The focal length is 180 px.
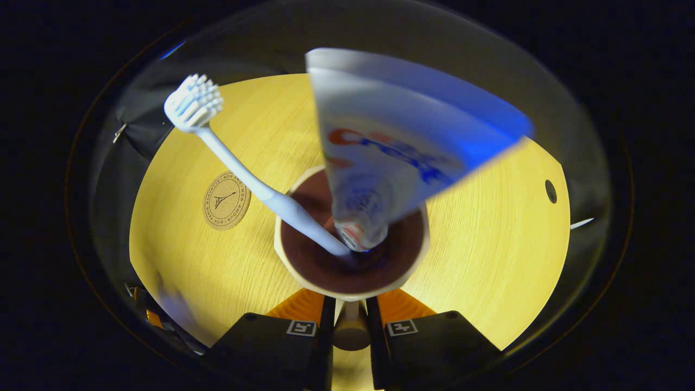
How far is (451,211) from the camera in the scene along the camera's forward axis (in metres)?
0.17

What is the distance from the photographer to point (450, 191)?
0.18 m

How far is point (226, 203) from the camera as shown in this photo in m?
0.19

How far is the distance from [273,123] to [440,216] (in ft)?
0.90

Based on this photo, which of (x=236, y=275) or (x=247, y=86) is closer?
(x=236, y=275)

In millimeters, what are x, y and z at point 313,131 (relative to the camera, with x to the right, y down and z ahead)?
(-47, -107, 216)

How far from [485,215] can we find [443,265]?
90 mm

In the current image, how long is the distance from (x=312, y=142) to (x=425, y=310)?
0.23m

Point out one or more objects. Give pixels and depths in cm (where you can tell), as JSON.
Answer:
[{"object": "coaster", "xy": [226, 199], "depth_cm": 19.6}, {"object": "cup", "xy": [351, 288]}, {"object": "toothbrush", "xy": [235, 165]}]

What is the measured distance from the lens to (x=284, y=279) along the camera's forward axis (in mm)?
163

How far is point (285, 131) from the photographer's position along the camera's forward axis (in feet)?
0.72

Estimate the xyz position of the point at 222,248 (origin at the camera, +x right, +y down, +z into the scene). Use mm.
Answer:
(-163, 71, 176)

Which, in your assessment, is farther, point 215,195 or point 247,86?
point 247,86

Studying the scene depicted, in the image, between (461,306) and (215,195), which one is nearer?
(461,306)

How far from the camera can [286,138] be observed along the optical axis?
8.51 inches

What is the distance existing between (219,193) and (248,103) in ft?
0.71

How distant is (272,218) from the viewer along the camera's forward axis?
0.18 m

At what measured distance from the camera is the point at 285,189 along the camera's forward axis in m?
0.19
